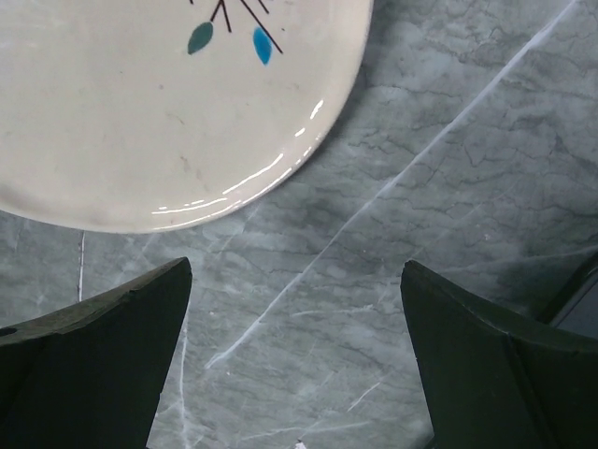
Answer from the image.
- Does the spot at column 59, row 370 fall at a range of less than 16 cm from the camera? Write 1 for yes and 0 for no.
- 1
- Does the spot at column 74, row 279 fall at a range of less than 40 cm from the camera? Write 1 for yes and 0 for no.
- 1
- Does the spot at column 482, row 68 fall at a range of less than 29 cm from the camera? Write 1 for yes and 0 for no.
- 1
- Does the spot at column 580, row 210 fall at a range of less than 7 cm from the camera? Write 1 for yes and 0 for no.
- 0
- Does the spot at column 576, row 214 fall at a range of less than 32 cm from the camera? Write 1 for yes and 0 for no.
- 1
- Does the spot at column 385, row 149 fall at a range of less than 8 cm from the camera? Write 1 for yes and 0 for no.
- 0
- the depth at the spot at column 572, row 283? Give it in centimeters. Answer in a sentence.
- That's 16.2 cm.
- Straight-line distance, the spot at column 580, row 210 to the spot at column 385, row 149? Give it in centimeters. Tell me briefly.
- About 8.6 cm.
